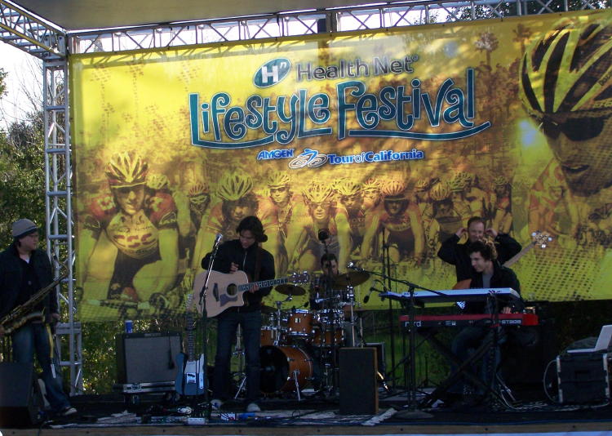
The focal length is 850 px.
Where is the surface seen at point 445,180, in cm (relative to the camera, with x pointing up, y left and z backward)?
(42, -158, -962)

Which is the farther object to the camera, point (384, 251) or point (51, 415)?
point (384, 251)

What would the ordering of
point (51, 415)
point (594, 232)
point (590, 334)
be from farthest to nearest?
point (590, 334), point (594, 232), point (51, 415)

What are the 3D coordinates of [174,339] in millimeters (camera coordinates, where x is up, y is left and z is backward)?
(-1259, 1370, -8875)

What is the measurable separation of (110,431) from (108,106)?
5.00 metres

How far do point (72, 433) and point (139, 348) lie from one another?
2500 millimetres

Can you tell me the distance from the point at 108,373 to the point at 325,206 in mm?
11807

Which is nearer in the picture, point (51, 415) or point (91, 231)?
point (51, 415)

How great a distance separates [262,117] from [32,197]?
11.5 metres

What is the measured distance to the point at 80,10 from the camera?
9508mm

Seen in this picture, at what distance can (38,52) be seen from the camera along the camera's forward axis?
10039mm

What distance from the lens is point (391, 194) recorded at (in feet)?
31.8

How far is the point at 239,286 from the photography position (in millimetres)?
7652

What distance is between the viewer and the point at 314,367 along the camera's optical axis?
358 inches

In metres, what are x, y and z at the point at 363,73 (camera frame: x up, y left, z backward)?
(1.66, -0.66, -9.81)

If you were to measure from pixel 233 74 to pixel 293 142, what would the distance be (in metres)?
1.09

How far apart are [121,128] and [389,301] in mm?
3813

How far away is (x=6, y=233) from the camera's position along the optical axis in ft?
65.3

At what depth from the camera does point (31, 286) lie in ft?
24.6

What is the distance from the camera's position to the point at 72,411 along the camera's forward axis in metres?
7.59

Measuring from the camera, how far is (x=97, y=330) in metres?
19.6

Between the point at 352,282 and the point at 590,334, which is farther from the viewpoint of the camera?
the point at 590,334

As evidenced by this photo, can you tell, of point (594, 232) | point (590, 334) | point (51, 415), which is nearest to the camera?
point (51, 415)
